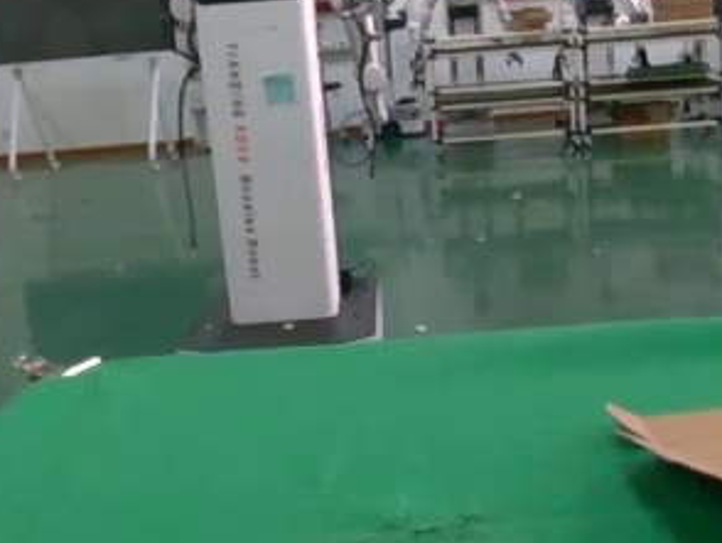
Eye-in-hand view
If I'm looking through this camera, how far away is pixel (23,168) in feet? Answer: around 22.4 feet
Tell me the distance between the camera and pixel (15,109). Give it in feet. Answer: around 22.3 feet
Between pixel (396,269) and pixel (514,487), which is further from where the shot was taken? Answer: pixel (396,269)
